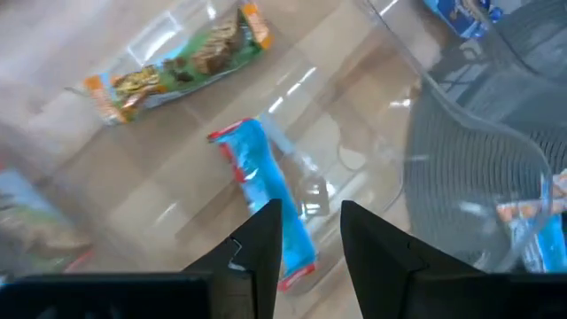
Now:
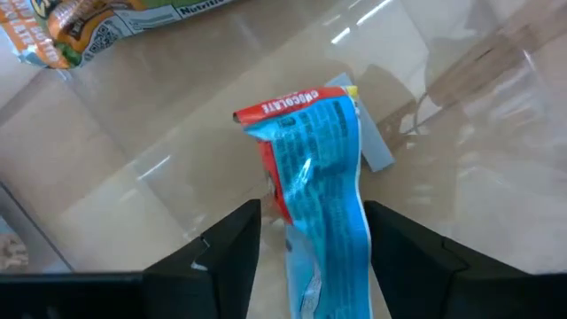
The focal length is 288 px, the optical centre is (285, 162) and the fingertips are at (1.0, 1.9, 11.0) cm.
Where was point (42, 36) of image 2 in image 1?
[117, 110]
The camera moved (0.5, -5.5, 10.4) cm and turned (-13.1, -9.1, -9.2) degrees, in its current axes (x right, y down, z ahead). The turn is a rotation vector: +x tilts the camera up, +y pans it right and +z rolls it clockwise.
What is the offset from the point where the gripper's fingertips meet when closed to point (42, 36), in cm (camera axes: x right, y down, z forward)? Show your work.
Match in image 1: (117, 110)
Lens distortion: small
Corrected for the turn = (117, 110) rotated by (13.1, 9.1, 9.2) degrees = (179, 21)
Shift in x = 179 - 42 = 137 px
Pixels from centre = 179 - 285 = -106 px
Depth = (focal length × move right - pixels from centre × move ahead) / shift = (288 × 0.5 - (-106) × 10.4) / 137 = (144 - (-1102.4)) / 137 = 1246.4 / 137 = 9.1 cm
Right of the camera = (x - centre x) × depth / focal length = (42 - 285) × 9.1 / 288 = -7.7 cm
Down from the camera = (y - centre y) × depth / focal length = (36 - 162) × 9.1 / 288 = -4.0 cm
From the fingertips = (right, down, depth) - fingertips = (-7.7, -4.0, 9.1) - (1.0, 1.9, 11.0) = (-8.7, -5.9, -1.9) cm
Between the fingers? no
